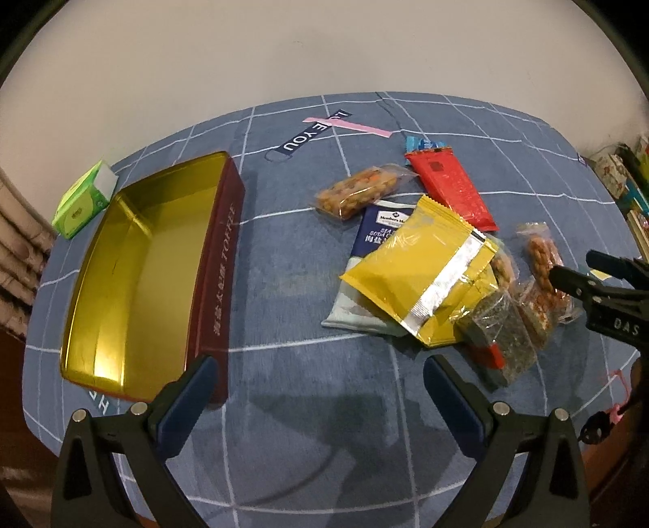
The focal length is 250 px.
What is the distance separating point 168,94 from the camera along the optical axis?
0.998 feet

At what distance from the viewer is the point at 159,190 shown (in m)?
0.24

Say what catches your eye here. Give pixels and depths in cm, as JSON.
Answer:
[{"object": "yellow packet", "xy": [409, 264], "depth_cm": 15.1}, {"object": "toffee tin", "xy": [133, 275], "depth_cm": 21.8}, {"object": "blue checked cloth", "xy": [284, 284], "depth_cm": 19.5}]

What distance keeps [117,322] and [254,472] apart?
0.651ft

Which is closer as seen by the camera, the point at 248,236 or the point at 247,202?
the point at 248,236

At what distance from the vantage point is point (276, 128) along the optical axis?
0.31 meters

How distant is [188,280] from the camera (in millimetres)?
206

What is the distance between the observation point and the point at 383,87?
1.155 feet

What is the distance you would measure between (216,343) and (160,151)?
16.08 inches

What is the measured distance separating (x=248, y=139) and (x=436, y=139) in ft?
0.86

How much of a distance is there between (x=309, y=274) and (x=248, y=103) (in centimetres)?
38.2

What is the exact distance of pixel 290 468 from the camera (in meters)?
0.13

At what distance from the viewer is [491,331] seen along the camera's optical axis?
12.3 cm

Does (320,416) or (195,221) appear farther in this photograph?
(195,221)

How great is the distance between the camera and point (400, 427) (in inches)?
5.36

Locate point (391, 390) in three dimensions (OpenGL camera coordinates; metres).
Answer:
(0.047, -0.073, -0.149)

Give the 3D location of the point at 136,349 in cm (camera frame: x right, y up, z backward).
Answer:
(-17.1, -6.4, -18.0)

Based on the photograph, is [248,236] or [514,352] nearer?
[514,352]
